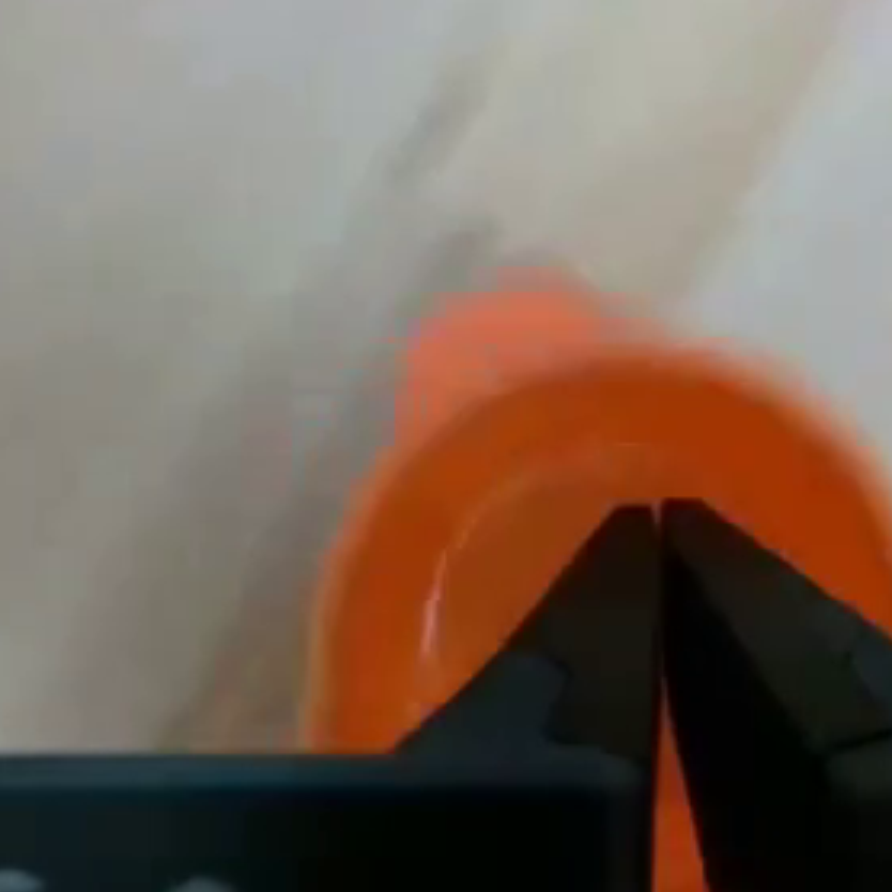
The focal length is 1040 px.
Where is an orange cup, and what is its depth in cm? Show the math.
Location: (572, 418)
Opposite edges: (340, 535), (854, 441)
Size in pixels = √((854 - 340)² + (535 - 441)²) = 523 px
True size ≈ 6.6 cm
Distance from the camera = focal length · true size / size in pixels = 1040 · 6.6 / 523 = 13.1 cm
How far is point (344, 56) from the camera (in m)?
0.14
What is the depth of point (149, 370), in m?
0.13
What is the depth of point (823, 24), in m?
0.15
